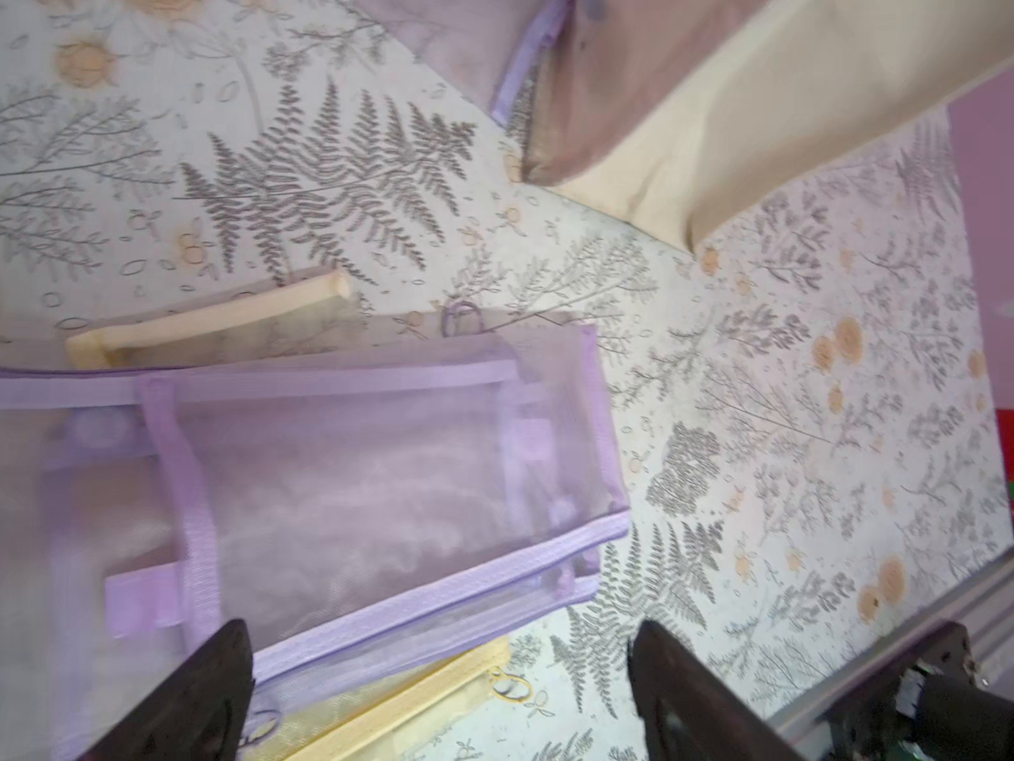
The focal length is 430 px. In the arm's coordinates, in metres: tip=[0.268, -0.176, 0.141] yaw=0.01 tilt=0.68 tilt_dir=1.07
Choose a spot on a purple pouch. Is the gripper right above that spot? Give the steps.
Purple pouch: pixel (379, 501)
Going straight down, the gripper lands at: (361, 536)
Error right in the picture ≈ 0.009 m
Error up in the picture ≈ 0.014 m
Picture right, in the arm's axes = (cos(yaw), sin(yaw)) = (cos(0.01), sin(0.01)) = (1.000, 0.010)
Picture up, in the arm's axes = (-sin(yaw), cos(yaw)) = (-0.010, 1.000)
Move = error right * picture right + error up * picture up = 0.009 * (1.000, 0.010) + 0.014 * (-0.010, 1.000) = (0.009, 0.014) m
Target = tip + move = (0.268, -0.176) + (0.009, 0.014) = (0.277, -0.162) m
Distance to move = sqrt(0.009^2 + 0.014^2) = 0.017 m
Lined up (within 0.02 m)? 0.017 < 0.02, so yes
